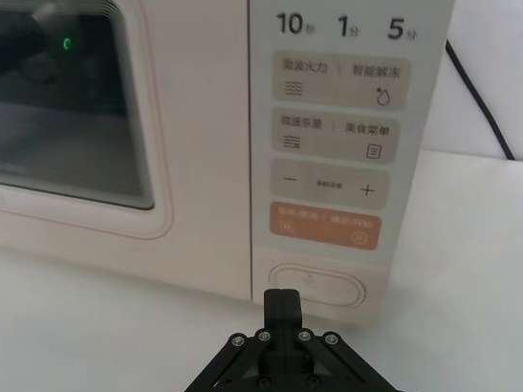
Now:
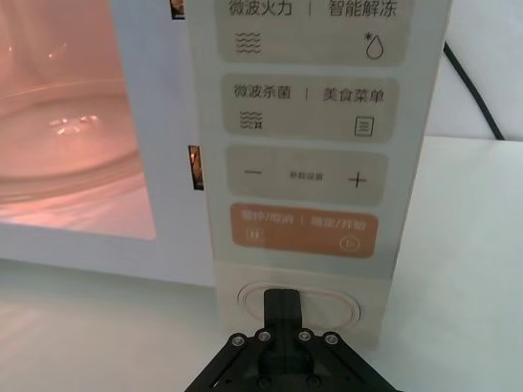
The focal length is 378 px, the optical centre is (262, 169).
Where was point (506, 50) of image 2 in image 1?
[518, 78]
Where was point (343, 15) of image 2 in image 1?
[362, 75]
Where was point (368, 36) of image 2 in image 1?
[379, 90]
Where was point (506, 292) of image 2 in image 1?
[494, 292]
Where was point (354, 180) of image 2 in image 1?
[364, 190]
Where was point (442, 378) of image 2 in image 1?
[429, 354]
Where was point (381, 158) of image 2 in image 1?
[385, 175]
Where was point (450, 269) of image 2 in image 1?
[448, 270]
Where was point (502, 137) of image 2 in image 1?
[512, 156]
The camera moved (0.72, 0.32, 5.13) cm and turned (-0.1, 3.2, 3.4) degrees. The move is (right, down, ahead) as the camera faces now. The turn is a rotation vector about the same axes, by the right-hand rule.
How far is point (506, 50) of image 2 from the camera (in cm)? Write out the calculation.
In image 1: (518, 78)
Lens distortion: small
Corrected for the turn = (518, 78) rotated by (0.1, -3.2, -3.4) degrees = (483, 67)
Parallax in x = 483 - 506 = -23 px
Pixels from centre = 483 - 262 = 221 px
Depth = (focal length · move right - pixels from centre · move ahead) / parallax = (378 · 0.72 - 221 · 5.13) / (-23) = (272.16 - 1133.73) / (-23) = -861.57 / (-23) = 37.5 cm
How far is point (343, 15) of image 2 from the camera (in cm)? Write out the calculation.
In image 1: (362, 75)
Lens distortion: small
Corrected for the turn = (362, 75) rotated by (0.1, -3.2, -3.4) degrees = (334, 70)
Parallax in y = 70 - 15 = 55 px
Pixels from centre = 70 - 169 = -99 px
Depth = (focal length · move down - pixels from centre · move ahead) / parallax = (378 · 0.32 - (-99) · 5.13) / 55 = (120.96 - (-507.87)) / 55 = 628.83 / 55 = 11.4 cm
